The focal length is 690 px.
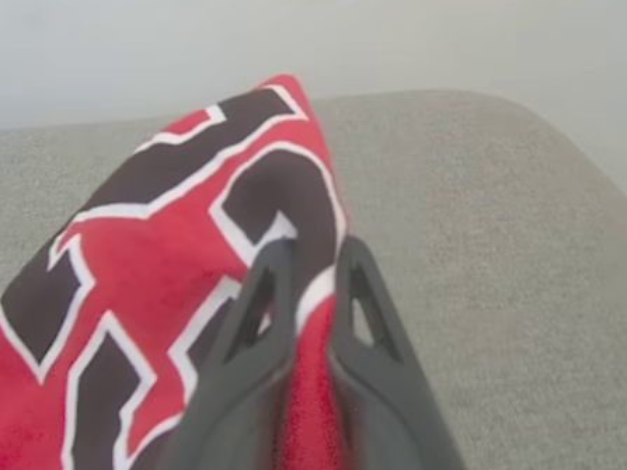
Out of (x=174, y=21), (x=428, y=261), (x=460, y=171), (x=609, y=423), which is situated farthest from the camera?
(x=174, y=21)

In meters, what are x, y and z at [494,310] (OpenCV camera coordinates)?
(0.070, 0.029, 0.267)

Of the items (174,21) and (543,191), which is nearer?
(543,191)

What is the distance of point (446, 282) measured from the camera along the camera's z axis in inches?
10.96

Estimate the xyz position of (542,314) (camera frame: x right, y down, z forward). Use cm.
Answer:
(9.0, 3.1, 26.8)

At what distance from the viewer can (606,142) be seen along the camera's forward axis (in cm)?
66.1

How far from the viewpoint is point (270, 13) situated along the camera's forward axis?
0.538 metres

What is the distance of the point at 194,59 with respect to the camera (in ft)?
1.823

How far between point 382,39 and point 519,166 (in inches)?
9.99

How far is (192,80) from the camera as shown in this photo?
567 millimetres

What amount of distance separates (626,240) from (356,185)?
12.6cm

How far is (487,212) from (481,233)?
1.6 cm

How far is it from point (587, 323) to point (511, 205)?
0.075 meters

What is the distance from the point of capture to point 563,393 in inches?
9.41

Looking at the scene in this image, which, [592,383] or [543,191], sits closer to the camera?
[592,383]

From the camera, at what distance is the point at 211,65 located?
1.839 ft

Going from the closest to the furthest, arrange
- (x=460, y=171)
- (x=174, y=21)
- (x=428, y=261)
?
(x=428, y=261) → (x=460, y=171) → (x=174, y=21)

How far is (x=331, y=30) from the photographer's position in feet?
1.815

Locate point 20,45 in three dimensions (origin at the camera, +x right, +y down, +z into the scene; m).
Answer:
(-0.224, -0.145, 0.531)

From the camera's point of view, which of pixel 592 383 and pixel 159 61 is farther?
pixel 159 61

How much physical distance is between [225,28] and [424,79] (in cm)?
17.4

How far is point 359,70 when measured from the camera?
0.580m

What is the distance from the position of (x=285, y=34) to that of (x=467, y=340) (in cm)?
36.6
